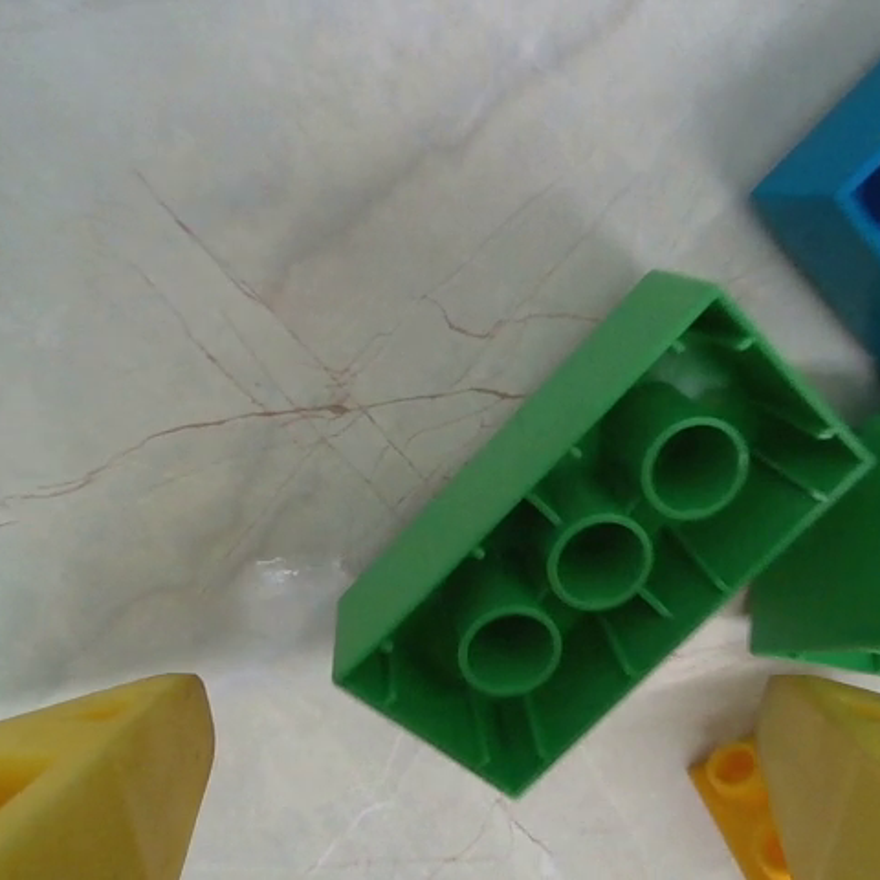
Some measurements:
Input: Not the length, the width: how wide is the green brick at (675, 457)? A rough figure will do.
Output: 0.04 m
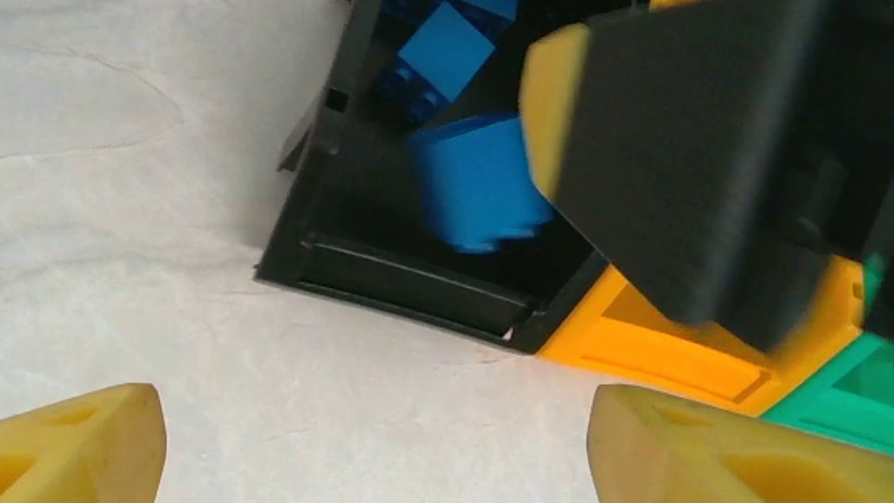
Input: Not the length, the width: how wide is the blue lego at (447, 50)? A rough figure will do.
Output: 0.03 m
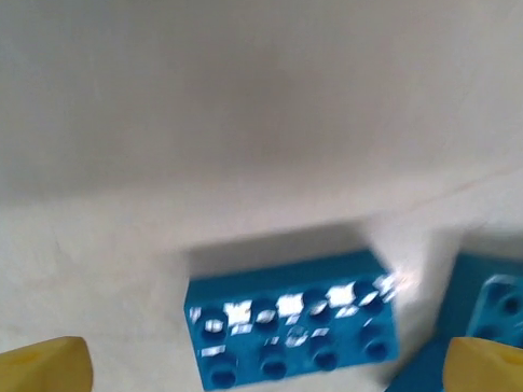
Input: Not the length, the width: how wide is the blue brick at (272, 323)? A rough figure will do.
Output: 0.03 m
